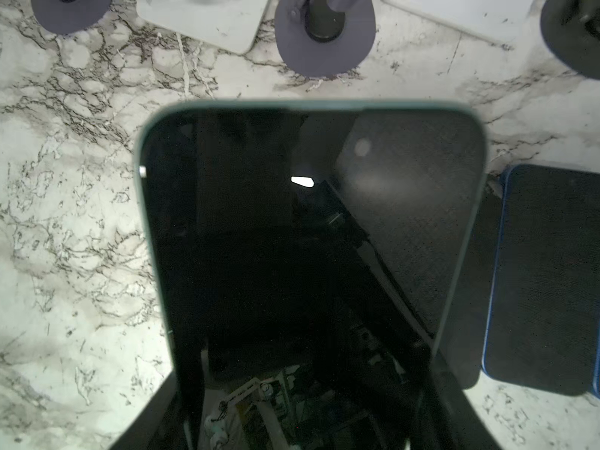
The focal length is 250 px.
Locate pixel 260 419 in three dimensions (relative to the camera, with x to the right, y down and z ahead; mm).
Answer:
(-11, 49, 68)

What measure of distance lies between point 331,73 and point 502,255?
0.599 feet

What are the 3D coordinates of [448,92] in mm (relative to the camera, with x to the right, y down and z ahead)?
(116, -99, 205)

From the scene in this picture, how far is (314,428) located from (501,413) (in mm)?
215

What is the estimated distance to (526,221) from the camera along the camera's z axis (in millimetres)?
195

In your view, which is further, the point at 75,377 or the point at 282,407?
the point at 75,377

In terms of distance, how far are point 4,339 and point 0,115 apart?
192 mm

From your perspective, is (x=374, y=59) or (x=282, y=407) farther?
(x=374, y=59)

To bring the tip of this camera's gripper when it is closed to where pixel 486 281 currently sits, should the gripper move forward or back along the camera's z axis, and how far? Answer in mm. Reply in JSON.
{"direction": "forward", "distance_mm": 100}

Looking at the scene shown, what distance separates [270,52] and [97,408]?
31.6cm

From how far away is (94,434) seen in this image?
0.20 m

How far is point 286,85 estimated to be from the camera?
8.14 inches

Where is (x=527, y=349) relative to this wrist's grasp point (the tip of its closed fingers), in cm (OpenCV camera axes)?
(16.8, 3.5, 9.9)

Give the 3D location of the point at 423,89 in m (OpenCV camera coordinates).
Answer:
(0.097, -0.102, 0.206)

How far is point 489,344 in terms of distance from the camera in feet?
0.64

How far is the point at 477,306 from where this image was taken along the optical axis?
0.640 feet

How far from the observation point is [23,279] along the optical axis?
20.6 cm

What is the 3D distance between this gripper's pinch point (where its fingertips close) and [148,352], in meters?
0.17

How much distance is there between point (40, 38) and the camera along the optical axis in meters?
0.21

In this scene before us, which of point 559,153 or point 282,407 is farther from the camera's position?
point 559,153

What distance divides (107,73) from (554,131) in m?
0.37

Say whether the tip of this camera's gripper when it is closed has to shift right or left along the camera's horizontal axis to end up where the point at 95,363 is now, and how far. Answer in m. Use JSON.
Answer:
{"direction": "left", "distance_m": 0.165}

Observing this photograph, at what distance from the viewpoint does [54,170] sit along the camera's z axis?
0.681 ft

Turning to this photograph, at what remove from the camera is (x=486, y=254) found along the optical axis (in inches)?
7.69

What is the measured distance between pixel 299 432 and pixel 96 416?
0.24m
